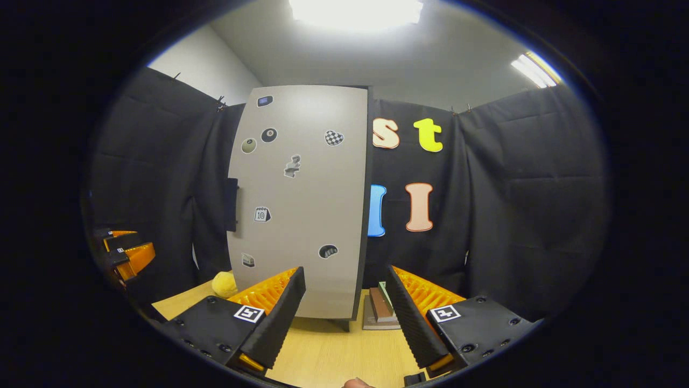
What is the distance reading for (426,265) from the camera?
2.852ft

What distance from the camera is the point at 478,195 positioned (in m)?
0.766

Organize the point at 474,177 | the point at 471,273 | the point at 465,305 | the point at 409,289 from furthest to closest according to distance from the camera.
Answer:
the point at 474,177, the point at 471,273, the point at 409,289, the point at 465,305

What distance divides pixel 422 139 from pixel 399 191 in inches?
16.93

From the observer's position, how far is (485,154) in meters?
0.724

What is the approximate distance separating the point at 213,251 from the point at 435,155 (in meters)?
1.483

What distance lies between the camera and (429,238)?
0.886m

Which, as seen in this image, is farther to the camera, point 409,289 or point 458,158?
point 458,158

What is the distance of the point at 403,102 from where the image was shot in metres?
0.988

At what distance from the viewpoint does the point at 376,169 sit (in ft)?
3.007

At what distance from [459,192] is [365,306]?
87.2 centimetres

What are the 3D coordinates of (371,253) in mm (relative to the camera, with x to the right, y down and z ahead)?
(137, 335, 869)

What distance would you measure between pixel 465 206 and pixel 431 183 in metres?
0.268

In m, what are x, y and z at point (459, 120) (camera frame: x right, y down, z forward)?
(0.827, -0.632, 0.919)

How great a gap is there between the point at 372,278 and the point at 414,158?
2.697ft

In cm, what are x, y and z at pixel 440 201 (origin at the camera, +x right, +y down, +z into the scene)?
(56.5, 2.6, 91.0)

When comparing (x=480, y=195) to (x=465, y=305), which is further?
(x=480, y=195)

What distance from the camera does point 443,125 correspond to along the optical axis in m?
0.969

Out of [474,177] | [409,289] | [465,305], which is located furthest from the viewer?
[474,177]

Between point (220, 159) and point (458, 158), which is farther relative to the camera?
point (458, 158)

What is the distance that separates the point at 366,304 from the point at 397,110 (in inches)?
49.66

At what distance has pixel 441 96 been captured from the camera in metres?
1.008

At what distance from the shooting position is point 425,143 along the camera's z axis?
952mm
